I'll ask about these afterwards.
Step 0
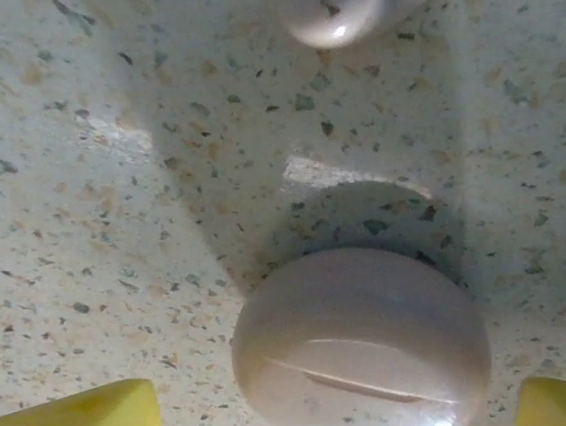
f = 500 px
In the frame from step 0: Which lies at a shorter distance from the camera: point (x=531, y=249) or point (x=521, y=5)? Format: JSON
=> {"value": "point (x=521, y=5)"}
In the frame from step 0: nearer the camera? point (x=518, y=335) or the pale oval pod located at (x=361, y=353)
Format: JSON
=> {"value": "pale oval pod located at (x=361, y=353)"}
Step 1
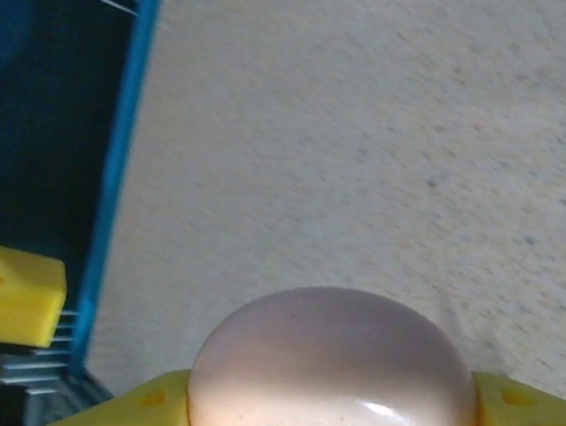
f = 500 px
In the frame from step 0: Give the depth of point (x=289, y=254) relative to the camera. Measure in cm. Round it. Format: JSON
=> {"value_cm": 10}
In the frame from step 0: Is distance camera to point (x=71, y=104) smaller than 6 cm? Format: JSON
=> {"value": false}
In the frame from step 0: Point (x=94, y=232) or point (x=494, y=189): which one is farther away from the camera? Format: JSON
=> {"value": "point (x=94, y=232)"}
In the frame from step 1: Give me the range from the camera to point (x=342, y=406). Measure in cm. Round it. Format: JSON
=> {"value_cm": 7}
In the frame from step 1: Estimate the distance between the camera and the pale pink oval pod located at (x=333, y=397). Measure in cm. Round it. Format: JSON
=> {"value_cm": 7}
